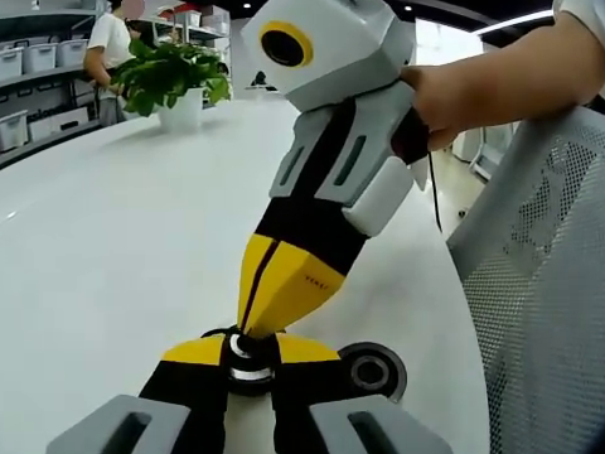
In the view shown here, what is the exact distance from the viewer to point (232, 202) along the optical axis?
29.9 cm

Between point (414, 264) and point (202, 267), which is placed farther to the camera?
point (414, 264)

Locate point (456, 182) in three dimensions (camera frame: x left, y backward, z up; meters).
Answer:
(-1.926, -2.861, 0.513)

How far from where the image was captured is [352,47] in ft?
0.310

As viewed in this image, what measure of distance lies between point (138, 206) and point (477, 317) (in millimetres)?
373

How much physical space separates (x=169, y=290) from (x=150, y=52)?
29.55 inches

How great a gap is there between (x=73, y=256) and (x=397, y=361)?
273 millimetres

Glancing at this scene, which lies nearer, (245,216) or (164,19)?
(245,216)

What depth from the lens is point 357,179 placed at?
0.332ft

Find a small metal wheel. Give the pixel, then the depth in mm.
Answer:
(247, 363), 114 mm

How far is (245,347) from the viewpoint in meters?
0.122

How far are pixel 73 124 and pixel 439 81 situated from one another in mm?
2688

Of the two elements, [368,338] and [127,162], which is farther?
[127,162]

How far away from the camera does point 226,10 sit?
12.005 feet

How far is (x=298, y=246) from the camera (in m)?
0.107

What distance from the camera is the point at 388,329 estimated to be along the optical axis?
6.27 inches

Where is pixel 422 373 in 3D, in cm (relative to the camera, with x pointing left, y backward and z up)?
(-7.4, -12.9, -8.6)

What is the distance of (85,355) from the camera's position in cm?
10.8
